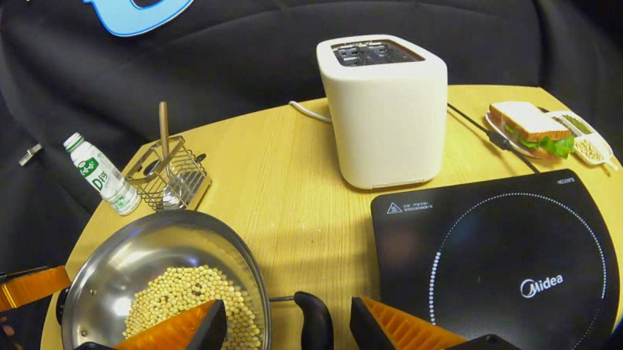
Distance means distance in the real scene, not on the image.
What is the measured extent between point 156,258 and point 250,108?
540 millimetres

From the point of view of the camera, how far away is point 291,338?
184mm

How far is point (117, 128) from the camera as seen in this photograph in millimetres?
607

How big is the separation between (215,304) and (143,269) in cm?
20.2

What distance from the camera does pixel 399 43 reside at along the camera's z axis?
286 millimetres

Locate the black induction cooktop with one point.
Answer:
(503, 268)

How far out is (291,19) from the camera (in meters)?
0.498

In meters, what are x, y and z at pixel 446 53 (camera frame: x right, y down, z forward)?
(0.382, -0.389, 0.554)

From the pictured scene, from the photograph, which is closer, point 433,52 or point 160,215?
point 160,215

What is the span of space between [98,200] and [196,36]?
2.348 ft

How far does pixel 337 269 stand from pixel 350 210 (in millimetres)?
86

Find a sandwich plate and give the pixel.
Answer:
(534, 127)

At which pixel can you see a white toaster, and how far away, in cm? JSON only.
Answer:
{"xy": [385, 111], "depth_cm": 22.6}

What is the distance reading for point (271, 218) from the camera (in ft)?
1.016

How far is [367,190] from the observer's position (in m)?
0.313

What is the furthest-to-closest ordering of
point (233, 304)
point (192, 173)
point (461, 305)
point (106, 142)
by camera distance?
1. point (106, 142)
2. point (192, 173)
3. point (233, 304)
4. point (461, 305)

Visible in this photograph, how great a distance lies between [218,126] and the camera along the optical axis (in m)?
0.580

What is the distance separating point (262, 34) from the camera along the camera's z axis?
524 mm

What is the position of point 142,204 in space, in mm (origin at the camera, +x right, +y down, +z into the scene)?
(-319, 58, 399)

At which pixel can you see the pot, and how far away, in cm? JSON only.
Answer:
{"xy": [151, 259], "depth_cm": 25.1}

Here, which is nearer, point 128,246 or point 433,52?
point 128,246
